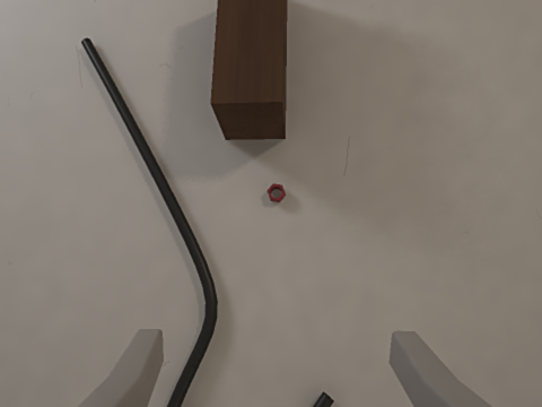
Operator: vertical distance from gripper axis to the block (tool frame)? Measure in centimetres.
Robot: up 9.7
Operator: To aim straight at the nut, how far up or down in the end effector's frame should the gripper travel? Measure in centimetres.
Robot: up 3.0
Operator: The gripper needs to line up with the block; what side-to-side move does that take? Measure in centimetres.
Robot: left 0.8
